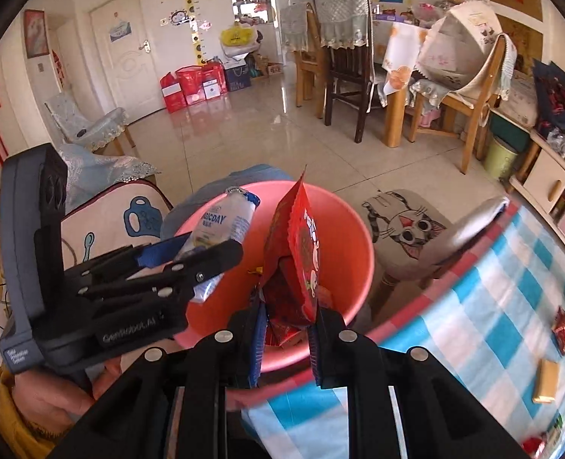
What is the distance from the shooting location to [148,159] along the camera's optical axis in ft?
5.098

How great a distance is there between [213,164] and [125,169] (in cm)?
78.7

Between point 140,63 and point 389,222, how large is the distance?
317.6 centimetres

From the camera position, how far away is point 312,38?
42.75 inches

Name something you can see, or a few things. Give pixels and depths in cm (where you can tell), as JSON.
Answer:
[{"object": "red wrapper", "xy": [562, 330]}, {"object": "tan packet", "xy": [545, 381]}, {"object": "red snack bag", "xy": [299, 248]}, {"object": "blue-checked table", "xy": [495, 316]}, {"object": "cat-cushion stool", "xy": [404, 232], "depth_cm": 50.8}, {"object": "bottle", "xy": [223, 225], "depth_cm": 16.3}]

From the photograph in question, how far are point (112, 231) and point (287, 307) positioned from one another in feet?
1.811

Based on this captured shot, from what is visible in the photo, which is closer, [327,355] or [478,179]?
[327,355]

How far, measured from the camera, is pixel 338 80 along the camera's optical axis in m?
1.277

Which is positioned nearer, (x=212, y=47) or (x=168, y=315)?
(x=168, y=315)

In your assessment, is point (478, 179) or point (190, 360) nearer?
point (190, 360)

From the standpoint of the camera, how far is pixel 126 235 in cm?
44.5

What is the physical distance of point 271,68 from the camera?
109.31 inches

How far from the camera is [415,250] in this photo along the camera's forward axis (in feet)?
1.534

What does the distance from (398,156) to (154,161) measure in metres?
1.669

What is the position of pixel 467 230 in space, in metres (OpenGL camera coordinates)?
(0.266, 0.000, -0.259)

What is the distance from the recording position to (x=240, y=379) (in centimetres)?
6.4

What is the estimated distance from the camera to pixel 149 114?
246.9 cm

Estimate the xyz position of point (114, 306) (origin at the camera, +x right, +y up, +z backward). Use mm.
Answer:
(-71, -32, -76)
